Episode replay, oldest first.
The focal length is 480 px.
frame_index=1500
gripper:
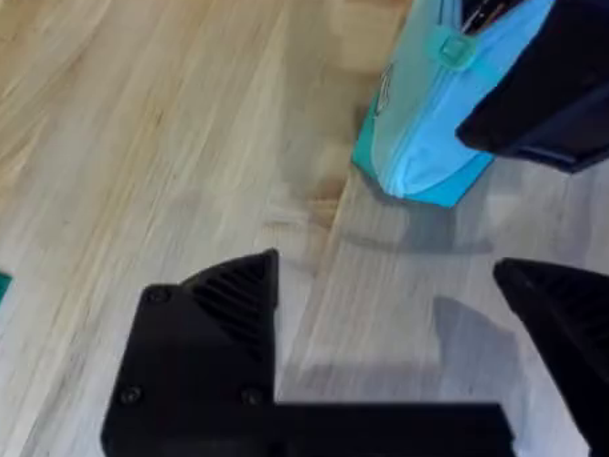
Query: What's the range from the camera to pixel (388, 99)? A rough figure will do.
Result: 30 centimetres
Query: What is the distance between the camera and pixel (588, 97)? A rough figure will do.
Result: 19 centimetres
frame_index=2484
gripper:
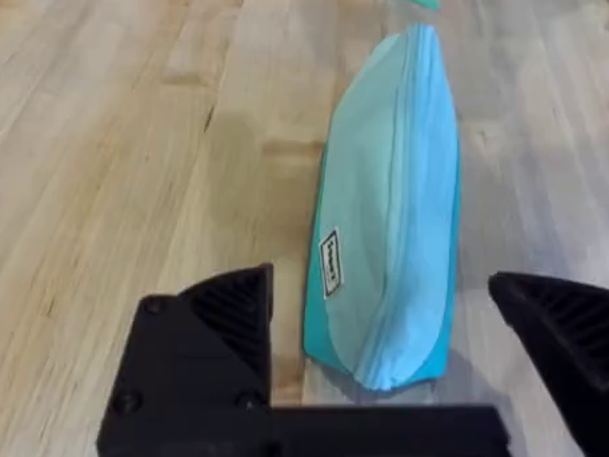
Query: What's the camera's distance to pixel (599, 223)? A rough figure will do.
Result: 34 centimetres
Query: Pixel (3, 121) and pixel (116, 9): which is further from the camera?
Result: Pixel (116, 9)
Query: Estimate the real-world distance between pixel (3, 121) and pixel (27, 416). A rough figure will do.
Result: 22 centimetres
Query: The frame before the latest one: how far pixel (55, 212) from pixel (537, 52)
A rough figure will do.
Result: 31 centimetres
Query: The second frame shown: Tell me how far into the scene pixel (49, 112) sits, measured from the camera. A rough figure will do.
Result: 35 centimetres
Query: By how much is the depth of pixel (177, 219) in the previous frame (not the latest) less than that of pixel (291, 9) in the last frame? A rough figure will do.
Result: 12 centimetres
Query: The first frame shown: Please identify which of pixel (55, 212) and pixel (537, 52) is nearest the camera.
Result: Pixel (537, 52)
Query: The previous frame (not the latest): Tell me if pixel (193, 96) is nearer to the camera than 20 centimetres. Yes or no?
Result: No
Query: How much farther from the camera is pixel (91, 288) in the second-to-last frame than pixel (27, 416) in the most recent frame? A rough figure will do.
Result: 8 centimetres
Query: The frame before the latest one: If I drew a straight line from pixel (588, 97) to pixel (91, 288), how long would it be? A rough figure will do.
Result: 29 centimetres
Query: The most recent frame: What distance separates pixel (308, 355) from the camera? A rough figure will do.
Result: 27 centimetres
